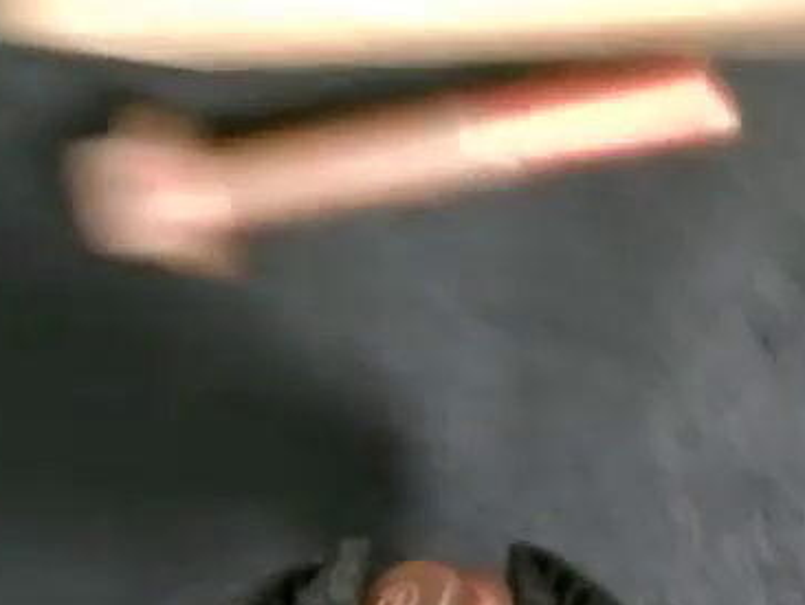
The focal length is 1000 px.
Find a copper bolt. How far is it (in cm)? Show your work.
Pixel: (166, 196)
Opposite edges: (73, 203), (728, 138)
Span in pixels = √((728 − 73)² + (203 − 138)²) = 658 px
Actual span ≈ 7.5 cm
Distance from the camera = focal length × actual span ÷ span in pixels = 1000 × 7.5 ÷ 658 = 11.4 cm
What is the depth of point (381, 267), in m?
0.116
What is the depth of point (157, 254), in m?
0.115
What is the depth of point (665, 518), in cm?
12.4
